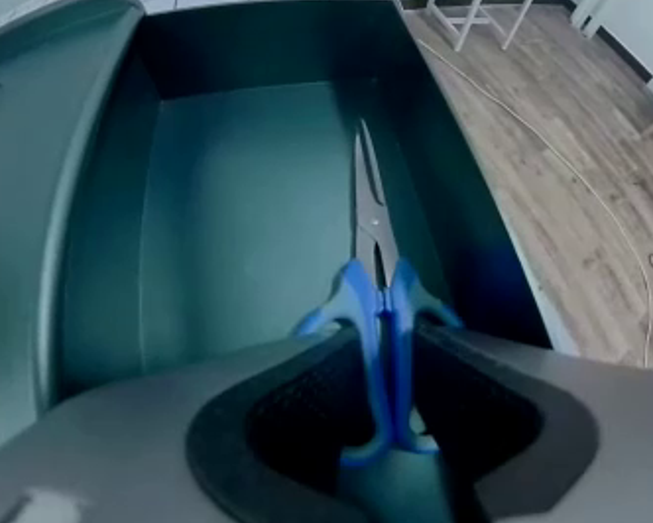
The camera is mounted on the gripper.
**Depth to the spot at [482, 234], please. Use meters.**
0.107 m

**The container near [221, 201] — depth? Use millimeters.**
139 mm

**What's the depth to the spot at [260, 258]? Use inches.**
5.3 in

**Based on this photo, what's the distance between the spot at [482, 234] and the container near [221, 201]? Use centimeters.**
11.7 cm

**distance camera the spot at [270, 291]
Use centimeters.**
13.4 cm

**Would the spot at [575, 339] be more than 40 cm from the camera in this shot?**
yes

